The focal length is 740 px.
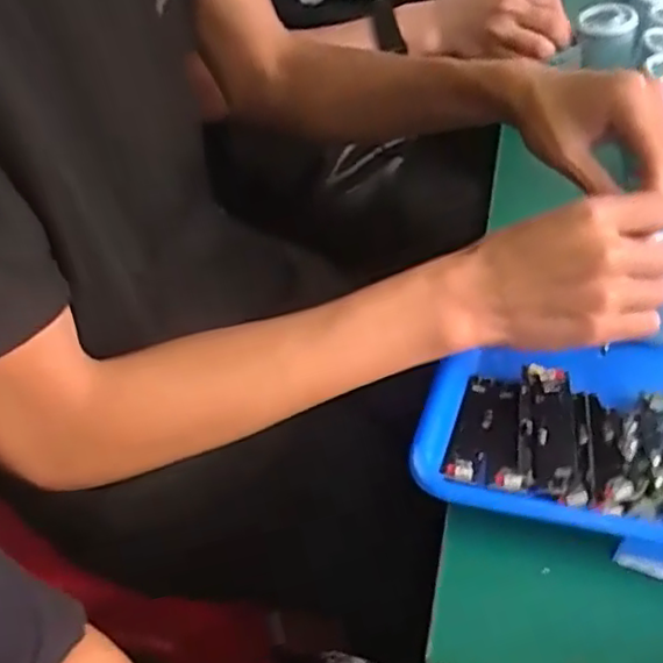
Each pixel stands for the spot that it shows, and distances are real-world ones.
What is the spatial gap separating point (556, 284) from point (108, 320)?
0.267 metres

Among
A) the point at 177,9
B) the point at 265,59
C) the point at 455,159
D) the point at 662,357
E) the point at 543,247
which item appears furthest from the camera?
the point at 455,159

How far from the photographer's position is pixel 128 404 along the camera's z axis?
1.304ft

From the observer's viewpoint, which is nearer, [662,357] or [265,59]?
[662,357]

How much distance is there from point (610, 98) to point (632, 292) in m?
0.125

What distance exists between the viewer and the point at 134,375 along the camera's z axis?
1.325ft

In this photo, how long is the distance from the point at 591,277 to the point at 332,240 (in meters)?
0.461

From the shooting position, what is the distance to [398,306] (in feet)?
1.398

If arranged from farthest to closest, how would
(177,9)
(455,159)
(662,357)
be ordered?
(455,159), (177,9), (662,357)

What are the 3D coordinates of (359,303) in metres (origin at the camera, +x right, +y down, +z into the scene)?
(0.018, -0.013, 0.426)

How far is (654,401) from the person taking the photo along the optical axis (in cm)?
46.7

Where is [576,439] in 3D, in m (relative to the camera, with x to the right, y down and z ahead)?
(0.153, 0.068, 0.445)

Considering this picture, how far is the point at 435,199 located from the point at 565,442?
434mm

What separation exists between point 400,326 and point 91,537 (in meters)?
0.294

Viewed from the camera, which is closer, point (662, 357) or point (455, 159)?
point (662, 357)

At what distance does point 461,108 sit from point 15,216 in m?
0.360

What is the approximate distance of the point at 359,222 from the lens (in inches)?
33.22

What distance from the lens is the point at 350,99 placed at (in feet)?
2.067

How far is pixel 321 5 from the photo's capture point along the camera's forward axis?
32.91 inches

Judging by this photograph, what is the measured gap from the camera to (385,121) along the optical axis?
638mm

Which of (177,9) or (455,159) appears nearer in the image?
(177,9)

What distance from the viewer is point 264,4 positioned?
67.8 cm

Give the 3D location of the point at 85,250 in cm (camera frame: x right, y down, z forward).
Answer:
(-13.7, -4.2, 43.7)
